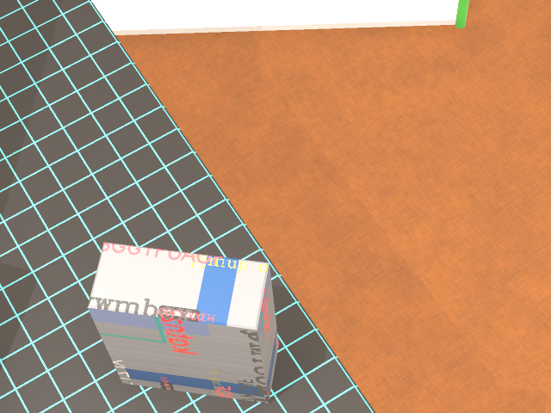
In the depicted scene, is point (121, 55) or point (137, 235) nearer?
point (137, 235)

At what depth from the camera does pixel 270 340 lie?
52.8 cm

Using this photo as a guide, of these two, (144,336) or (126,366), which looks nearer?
(144,336)

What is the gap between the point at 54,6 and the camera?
2.200 ft

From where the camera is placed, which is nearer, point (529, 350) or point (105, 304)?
point (105, 304)

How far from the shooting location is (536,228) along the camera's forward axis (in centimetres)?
156.8

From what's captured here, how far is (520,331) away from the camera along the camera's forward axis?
1.499 meters

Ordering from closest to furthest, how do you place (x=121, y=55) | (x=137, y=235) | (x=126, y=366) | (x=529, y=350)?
(x=126, y=366) → (x=137, y=235) → (x=121, y=55) → (x=529, y=350)

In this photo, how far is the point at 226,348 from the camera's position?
0.496 metres

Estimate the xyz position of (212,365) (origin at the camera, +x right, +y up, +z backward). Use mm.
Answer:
(-28, -70, -518)

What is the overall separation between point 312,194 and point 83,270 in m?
1.031

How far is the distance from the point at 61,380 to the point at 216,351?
3.96 inches

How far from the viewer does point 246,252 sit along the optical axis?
590mm

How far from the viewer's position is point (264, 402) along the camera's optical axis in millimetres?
551

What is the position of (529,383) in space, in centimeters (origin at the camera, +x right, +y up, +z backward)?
(31.6, -22.0, -146.6)

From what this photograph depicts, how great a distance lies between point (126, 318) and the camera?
485 millimetres

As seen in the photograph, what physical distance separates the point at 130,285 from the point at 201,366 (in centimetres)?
6.0

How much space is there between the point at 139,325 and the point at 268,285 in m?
0.056

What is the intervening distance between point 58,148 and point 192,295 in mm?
179

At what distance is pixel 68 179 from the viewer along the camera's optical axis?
0.616 m

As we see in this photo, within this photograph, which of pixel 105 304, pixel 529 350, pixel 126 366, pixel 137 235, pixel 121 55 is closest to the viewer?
pixel 105 304

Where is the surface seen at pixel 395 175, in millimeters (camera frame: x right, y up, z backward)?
(165, 42, -1616)

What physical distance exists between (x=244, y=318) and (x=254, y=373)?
0.053 metres
